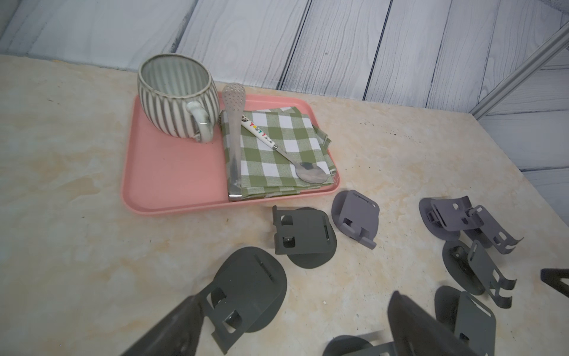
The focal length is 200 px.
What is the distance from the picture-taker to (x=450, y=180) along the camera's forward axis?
447 millimetres

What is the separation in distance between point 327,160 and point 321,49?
0.249 m

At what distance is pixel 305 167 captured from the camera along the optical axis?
1.060ft

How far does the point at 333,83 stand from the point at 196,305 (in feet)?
1.700

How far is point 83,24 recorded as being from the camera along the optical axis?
11.67 inches

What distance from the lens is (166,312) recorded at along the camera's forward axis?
19.8 centimetres

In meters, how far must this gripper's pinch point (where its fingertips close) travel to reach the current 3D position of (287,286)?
0.158

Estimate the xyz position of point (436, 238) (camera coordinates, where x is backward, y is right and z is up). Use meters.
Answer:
(-0.349, 0.254, -0.082)

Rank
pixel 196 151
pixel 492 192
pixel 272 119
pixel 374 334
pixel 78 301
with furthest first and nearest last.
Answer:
pixel 492 192 → pixel 272 119 → pixel 196 151 → pixel 374 334 → pixel 78 301

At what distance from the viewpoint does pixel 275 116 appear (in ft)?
1.188

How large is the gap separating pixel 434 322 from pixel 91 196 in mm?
328

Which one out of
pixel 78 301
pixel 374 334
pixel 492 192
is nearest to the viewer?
pixel 78 301

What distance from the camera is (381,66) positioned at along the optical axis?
48.8 cm

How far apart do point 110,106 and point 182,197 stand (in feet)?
0.618

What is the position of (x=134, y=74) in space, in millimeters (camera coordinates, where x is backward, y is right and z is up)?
(-346, -274, 186)

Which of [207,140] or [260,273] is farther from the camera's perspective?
[207,140]

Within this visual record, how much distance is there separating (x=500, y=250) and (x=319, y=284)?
342 millimetres

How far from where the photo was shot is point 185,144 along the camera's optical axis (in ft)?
0.977

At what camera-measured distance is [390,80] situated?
1.708ft

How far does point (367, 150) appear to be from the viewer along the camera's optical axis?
1.377ft

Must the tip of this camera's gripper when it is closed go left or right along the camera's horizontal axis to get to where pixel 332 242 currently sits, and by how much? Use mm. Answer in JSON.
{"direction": "right", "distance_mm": 54}

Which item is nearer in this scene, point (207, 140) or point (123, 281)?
point (123, 281)

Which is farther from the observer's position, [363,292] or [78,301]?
[363,292]

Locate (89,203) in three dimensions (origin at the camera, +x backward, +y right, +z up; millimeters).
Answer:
(-226, -230, -16)

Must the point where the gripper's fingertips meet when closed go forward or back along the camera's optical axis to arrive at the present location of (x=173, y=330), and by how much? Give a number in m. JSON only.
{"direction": "back", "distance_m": 0.026}

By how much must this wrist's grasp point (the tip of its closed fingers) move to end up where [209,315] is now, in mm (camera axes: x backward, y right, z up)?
(-98, -80, -65)

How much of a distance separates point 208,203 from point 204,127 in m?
0.091
